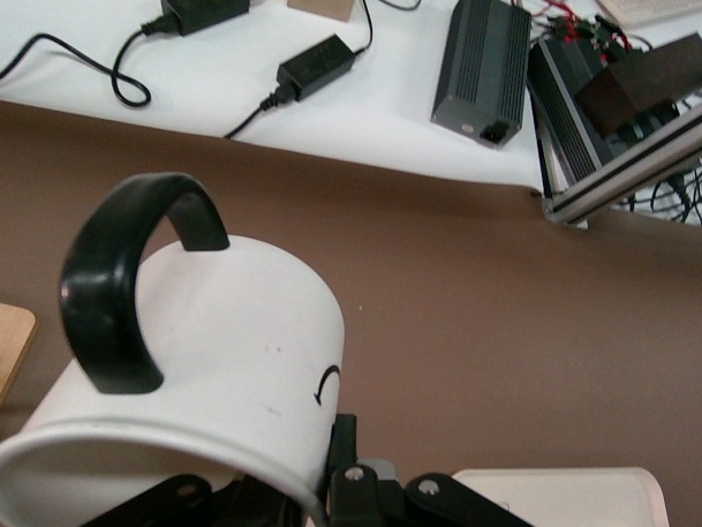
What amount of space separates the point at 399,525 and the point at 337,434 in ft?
0.134

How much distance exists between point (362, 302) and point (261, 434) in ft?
1.383

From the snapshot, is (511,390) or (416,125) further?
(416,125)

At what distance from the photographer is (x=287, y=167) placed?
21.74 inches

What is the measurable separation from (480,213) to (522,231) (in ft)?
0.231

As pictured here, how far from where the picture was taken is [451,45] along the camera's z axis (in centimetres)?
68.1

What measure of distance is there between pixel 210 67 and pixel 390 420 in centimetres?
48.9

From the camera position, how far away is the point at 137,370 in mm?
91

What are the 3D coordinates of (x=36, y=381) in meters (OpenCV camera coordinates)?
(-0.284, 0.106, 0.399)

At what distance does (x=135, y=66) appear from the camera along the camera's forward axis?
1.791 ft

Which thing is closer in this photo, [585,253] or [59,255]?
[59,255]

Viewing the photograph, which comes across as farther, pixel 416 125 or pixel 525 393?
pixel 416 125

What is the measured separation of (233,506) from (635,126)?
781 millimetres

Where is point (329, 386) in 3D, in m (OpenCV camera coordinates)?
(-0.007, 0.038, 0.135)

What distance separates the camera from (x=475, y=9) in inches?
27.33

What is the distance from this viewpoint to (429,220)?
1.937 ft

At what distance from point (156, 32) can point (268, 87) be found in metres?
0.148

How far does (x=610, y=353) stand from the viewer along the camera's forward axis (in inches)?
24.00

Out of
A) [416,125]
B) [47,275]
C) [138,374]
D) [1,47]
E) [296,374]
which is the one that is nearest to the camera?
[138,374]

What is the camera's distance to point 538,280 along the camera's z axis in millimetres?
614

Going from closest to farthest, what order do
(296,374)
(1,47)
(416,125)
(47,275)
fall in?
(296,374), (47,275), (1,47), (416,125)

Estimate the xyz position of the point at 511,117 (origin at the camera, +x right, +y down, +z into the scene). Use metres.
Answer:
(0.229, -0.209, 0.639)

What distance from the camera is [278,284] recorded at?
14.0cm
